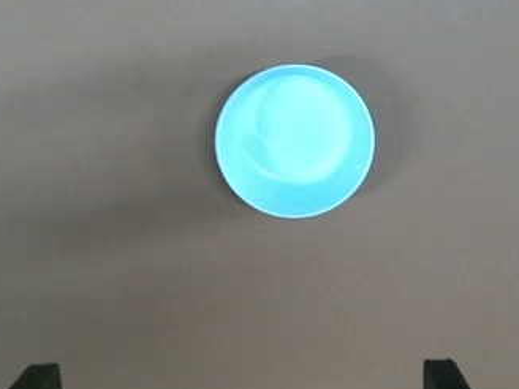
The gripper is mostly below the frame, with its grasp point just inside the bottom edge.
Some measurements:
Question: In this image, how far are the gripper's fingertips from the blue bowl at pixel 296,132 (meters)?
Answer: 0.347

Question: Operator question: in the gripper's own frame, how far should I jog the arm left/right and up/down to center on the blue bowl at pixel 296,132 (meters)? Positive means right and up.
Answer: (0.024, 0.034)

